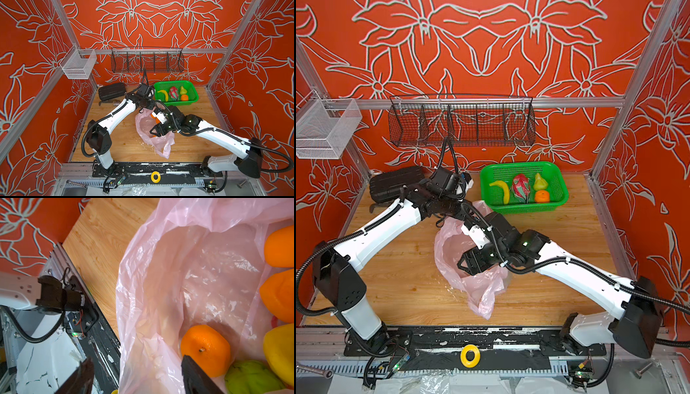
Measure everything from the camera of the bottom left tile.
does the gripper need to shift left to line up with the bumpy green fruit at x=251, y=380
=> No.
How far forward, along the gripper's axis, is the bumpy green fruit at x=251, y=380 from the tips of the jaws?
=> 4.2 centimeters.
